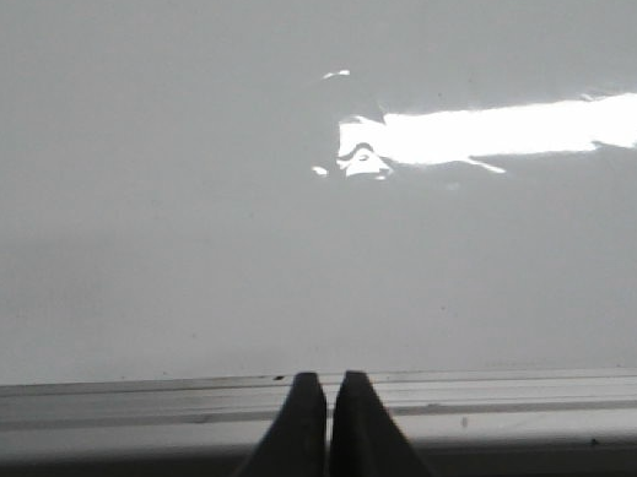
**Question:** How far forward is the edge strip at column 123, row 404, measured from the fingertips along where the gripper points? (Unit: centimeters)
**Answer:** 3.6 centimeters

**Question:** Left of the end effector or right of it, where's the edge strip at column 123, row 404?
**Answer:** left

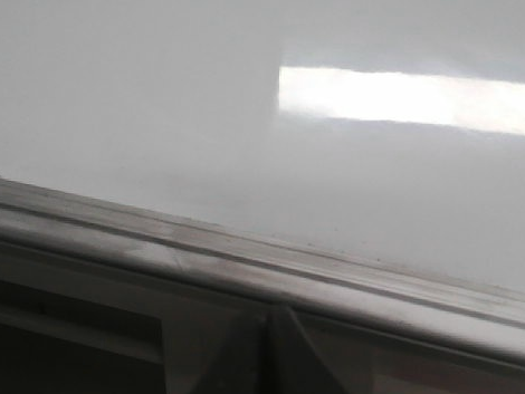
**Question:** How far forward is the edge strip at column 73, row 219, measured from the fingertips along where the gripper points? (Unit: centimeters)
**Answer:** 7.8 centimeters

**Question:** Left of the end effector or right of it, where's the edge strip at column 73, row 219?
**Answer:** left

